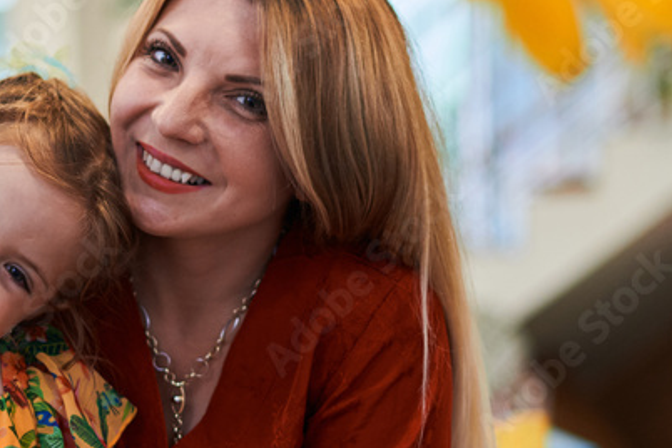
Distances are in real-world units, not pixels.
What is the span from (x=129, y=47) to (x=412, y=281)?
0.32 metres

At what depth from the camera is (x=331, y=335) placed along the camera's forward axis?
1.32 metres

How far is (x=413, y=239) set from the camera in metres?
1.36

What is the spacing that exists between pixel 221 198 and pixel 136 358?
0.53ft

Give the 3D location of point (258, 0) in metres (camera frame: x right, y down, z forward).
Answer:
(-0.06, -0.18, 1.30)

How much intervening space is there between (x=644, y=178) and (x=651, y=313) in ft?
3.12

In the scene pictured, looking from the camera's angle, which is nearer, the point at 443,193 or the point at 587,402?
the point at 443,193

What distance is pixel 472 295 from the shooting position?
1446 millimetres

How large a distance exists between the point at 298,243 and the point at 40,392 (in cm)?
27

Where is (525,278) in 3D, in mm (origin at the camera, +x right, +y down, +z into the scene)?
(739, 216, 6306)

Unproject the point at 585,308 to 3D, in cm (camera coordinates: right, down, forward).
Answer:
(103, 35, 666)

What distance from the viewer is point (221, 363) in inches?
53.1

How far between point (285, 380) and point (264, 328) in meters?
0.05

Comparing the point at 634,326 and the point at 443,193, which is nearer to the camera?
the point at 443,193

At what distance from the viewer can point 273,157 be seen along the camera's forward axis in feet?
4.28

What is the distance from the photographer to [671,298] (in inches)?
270

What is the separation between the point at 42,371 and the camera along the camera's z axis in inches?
50.2

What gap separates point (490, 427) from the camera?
4.68ft

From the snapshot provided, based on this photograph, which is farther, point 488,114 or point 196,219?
point 488,114

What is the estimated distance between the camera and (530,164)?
22.8 feet

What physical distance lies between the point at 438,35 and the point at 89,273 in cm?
568
